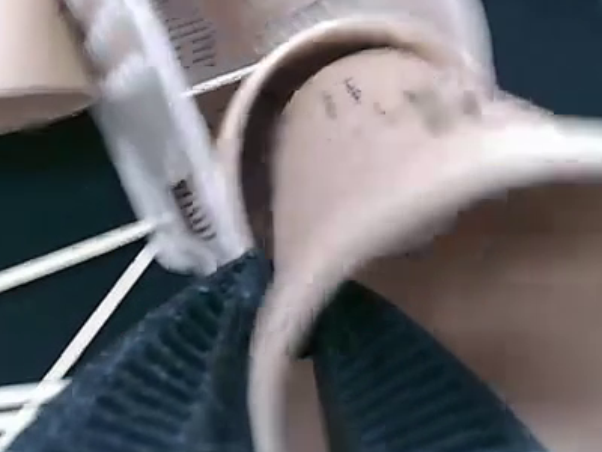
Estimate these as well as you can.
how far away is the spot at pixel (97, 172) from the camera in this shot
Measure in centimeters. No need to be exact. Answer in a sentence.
The spot at pixel (97, 172) lies at roughly 28 cm from the camera.
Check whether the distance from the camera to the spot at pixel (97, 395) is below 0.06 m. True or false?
False.
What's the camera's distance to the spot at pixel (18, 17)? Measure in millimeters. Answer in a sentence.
In camera coordinates, the spot at pixel (18, 17) has a depth of 207 mm.
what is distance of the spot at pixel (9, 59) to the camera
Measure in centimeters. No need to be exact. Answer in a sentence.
The camera is separated from the spot at pixel (9, 59) by 20 cm.
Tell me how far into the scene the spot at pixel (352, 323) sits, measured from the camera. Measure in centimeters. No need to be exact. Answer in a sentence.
The distance between the lens and the spot at pixel (352, 323) is 11 cm.
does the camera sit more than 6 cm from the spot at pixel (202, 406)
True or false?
True.
